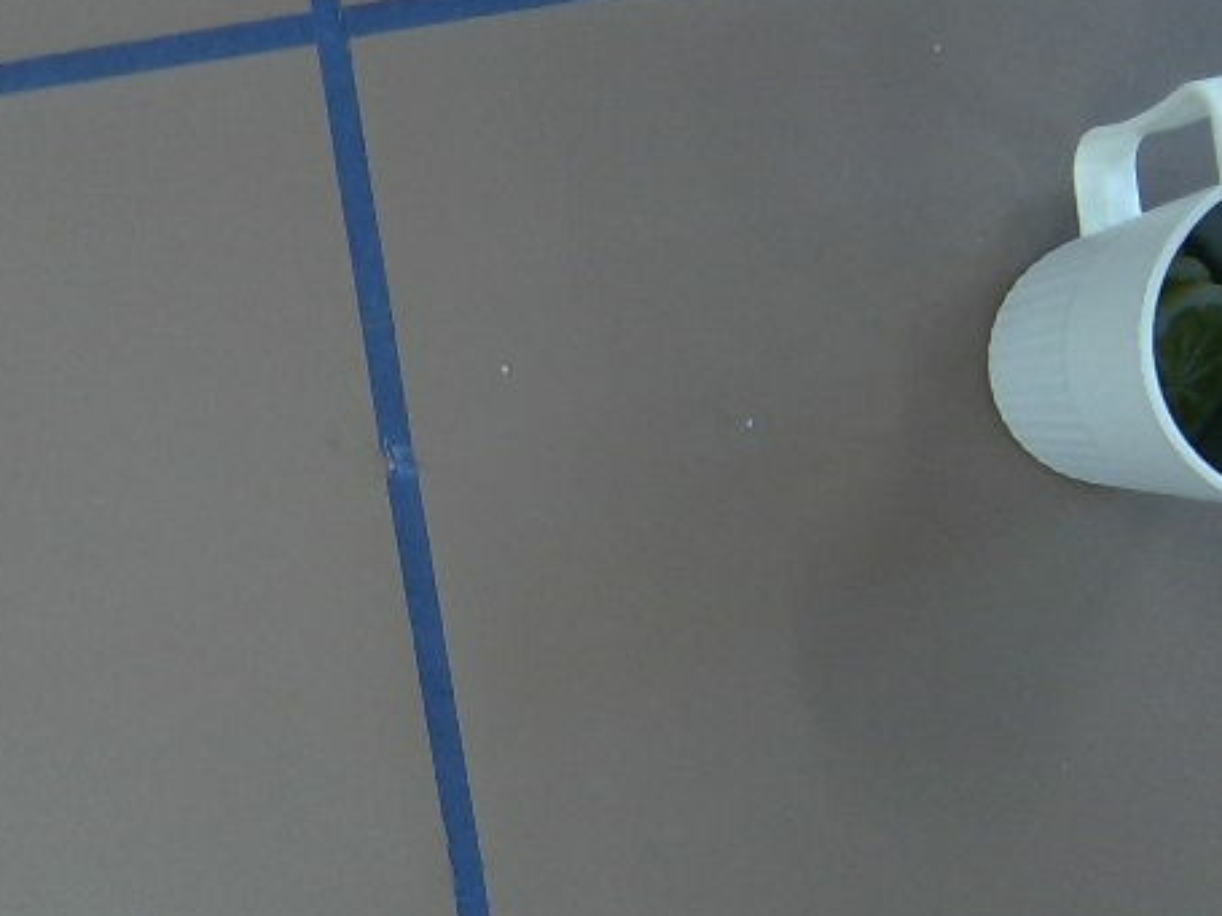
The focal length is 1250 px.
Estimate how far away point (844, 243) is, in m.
0.388
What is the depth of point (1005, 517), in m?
0.389
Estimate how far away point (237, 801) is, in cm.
39.0
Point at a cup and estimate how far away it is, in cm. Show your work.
Position in the image: (1075, 382)
Opposite edges: (1161, 103), (1161, 492)
Span in the image = 492 − 103 = 389 px
True span ≈ 10.5 cm
Depth = focal length × true span / span in the image = 1250 × 10.5 / 389 = 33.7 cm
